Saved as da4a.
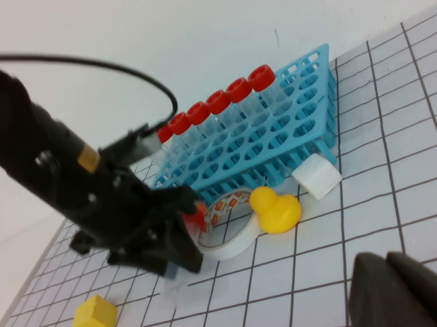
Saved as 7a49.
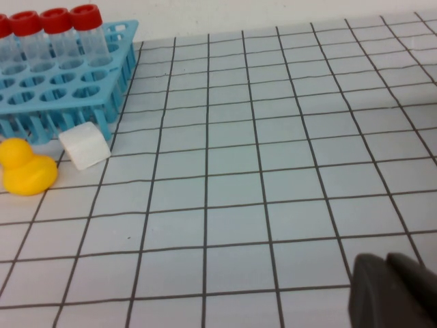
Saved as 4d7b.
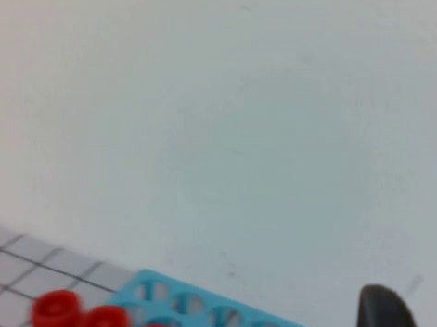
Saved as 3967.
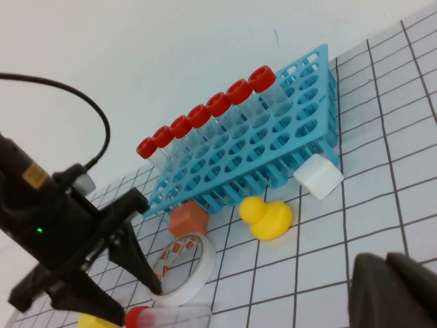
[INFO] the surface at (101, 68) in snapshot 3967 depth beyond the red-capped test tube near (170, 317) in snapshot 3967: 25 cm
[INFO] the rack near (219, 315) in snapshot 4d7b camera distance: 41 cm
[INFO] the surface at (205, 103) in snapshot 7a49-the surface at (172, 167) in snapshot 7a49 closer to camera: the surface at (172, 167) in snapshot 7a49
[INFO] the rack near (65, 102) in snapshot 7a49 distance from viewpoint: 37 cm
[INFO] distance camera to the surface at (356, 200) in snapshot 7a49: 31 cm
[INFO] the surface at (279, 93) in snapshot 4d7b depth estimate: 36 cm
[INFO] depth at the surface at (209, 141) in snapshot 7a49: 39 cm
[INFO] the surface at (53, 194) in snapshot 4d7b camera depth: 48 cm
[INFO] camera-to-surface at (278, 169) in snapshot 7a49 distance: 35 cm
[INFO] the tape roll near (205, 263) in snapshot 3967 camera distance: 42 cm
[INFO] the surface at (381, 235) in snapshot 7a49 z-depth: 29 cm
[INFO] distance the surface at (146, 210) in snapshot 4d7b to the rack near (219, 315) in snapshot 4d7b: 10 cm
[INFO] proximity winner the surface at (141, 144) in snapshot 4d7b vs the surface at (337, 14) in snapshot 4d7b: the surface at (337, 14) in snapshot 4d7b
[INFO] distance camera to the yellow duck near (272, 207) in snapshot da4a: 39 cm
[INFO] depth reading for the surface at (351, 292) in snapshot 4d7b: 39 cm
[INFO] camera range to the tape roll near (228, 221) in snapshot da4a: 46 cm
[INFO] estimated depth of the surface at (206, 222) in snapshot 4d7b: 42 cm
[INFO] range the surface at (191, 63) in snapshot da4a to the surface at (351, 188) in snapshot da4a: 34 cm
